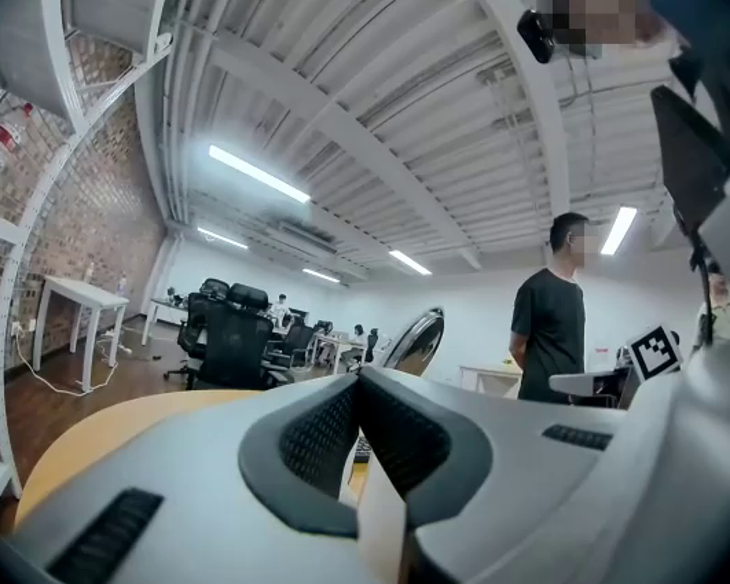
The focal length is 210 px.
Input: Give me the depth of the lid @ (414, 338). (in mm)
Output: 201 millimetres.
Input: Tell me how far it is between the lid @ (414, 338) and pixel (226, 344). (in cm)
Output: 158 centimetres.
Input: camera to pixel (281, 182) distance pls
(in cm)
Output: 179 centimetres.
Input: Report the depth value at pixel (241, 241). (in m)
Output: 3.94 metres.
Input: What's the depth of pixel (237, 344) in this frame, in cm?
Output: 138 centimetres.
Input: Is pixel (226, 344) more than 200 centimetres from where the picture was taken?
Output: No.
